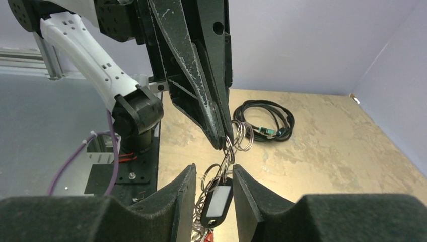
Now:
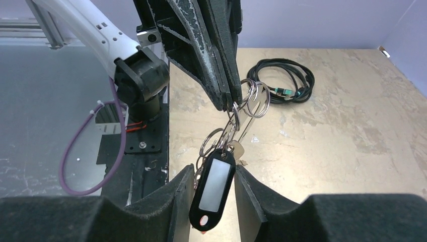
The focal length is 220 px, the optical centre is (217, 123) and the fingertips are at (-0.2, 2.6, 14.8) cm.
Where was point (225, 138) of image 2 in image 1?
[223, 171]
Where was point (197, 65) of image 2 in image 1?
[199, 114]
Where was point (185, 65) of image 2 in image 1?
[188, 111]
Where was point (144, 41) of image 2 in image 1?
[154, 89]
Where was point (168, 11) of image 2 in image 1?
[178, 71]
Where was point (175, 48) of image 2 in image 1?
[179, 96]
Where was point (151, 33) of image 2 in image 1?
[161, 84]
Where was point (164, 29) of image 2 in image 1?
[174, 84]
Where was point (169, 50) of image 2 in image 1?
[174, 97]
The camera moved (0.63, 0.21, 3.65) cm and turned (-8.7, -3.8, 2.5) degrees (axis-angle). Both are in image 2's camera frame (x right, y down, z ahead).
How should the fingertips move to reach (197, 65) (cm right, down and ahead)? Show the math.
In image 1: (199, 114)
Lens distortion: small
Without the rotation = (199, 114) rotated by (8.7, 3.8, -2.5) degrees = (212, 81)
Shift in y = 81 - 65 = 16 px
Pixels from centre = 81 - 123 = -42 px
Depth = (focal length × move down - pixels from centre × move ahead) / shift = (220 × 0.21 - (-42) × 3.65) / 16 = (46.2 - (-153.3)) / 16 = 199.5 / 16 = 12.5 cm
Right of the camera = (x - centre x) × depth / focal length = (197 - 217) × 12.5 / 220 = -1.1 cm
Down from the camera = (y - centre y) × depth / focal length = (65 - 123) × 12.5 / 220 = -3.3 cm
From the fingertips = (right, down, depth) - fingertips = (-1.1, -3.3, 12.5) - (-0.2, 2.6, 14.8) = (-0.9, -5.9, -2.3) cm
Between the fingers? no
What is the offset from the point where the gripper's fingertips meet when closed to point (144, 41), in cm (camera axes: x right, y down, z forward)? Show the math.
In image 1: (154, 89)
Lens distortion: small
Without the rotation = (154, 89) rotated by (8.7, 3.8, -2.5) degrees = (165, 57)
Shift in x = 165 - 144 = 21 px
Pixels from centre = 165 - 217 = -52 px
Depth = (focal length × move right - pixels from centre × move ahead) / shift = (220 × 0.63 - (-52) × 3.65) / 21 = (138.6 - (-189.8)) / 21 = 328.4 / 21 = 15.6 cm
Right of the camera = (x - centre x) × depth / focal length = (144 - 217) × 15.6 / 220 = -5.2 cm
Down from the camera = (y - centre y) × depth / focal length = (41 - 123) × 15.6 / 220 = -5.8 cm
From the fingertips = (right, down, depth) - fingertips = (-5.2, -5.8, 15.6) - (-0.2, 2.6, 14.8) = (-5.0, -8.4, 0.8) cm
Between the fingers? no
